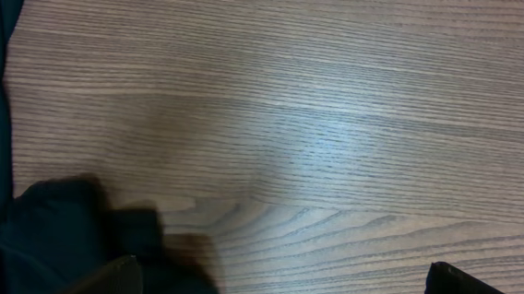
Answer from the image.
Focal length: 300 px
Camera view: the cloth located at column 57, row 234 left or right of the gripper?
Left.
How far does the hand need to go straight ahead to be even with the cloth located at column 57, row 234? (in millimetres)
108mm.
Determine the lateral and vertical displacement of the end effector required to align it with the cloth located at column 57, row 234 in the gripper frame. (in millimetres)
173mm left, then 74mm down.
